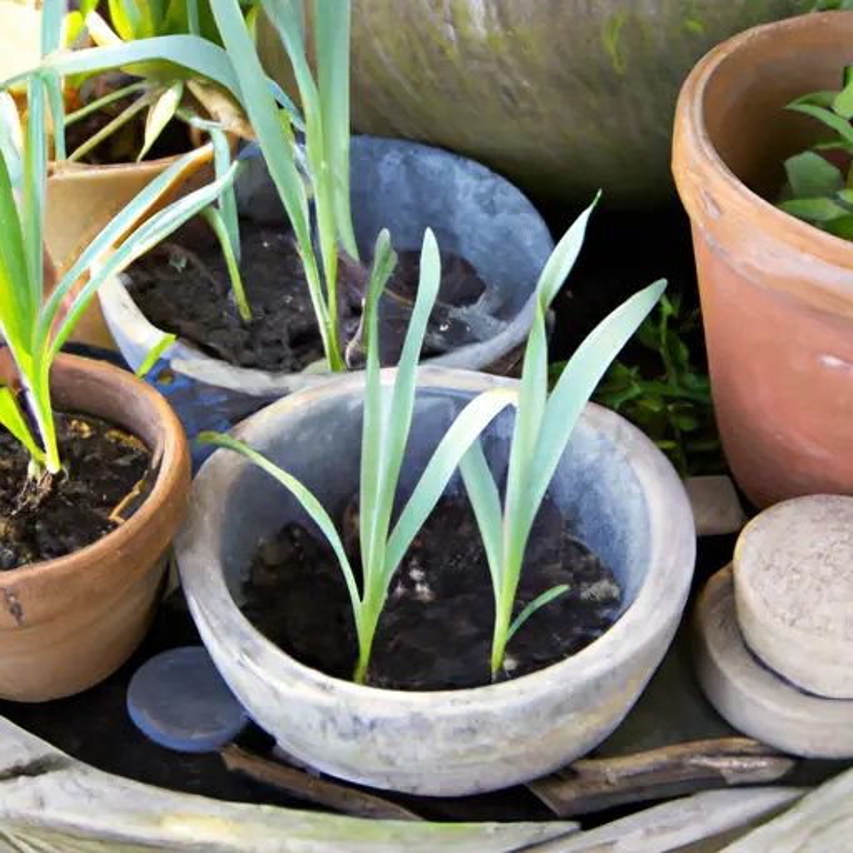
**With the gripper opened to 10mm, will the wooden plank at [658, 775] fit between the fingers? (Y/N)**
N.

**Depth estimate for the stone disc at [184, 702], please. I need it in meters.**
Roughly 0.679m.

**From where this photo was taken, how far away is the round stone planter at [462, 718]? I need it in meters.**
Roughly 0.559m.

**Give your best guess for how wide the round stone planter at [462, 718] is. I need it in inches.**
Roughly 7.4in.

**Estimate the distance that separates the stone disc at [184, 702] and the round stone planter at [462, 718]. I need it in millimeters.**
Roughly 169mm.

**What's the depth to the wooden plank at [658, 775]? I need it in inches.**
Roughly 25.3in.

